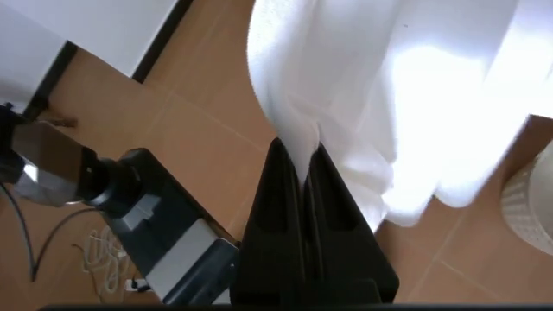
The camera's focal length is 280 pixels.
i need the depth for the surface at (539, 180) 3.4 feet
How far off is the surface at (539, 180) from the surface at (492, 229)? 0.8 feet
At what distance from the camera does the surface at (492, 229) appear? 3.6 feet
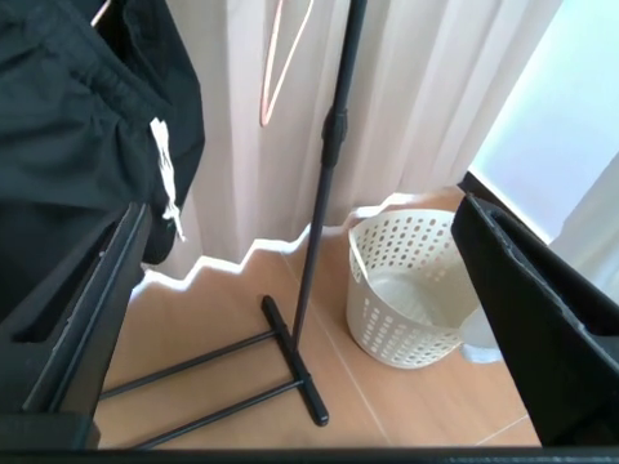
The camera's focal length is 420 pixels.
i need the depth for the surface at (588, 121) 4.2 feet
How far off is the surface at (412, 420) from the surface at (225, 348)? 1.8 feet
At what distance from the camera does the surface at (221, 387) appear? 3.8 feet
